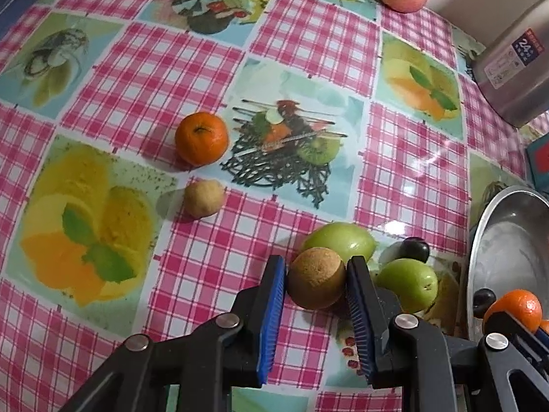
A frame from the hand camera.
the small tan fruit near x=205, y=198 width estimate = 2.7 cm
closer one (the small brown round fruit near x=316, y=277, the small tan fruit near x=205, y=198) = the small brown round fruit
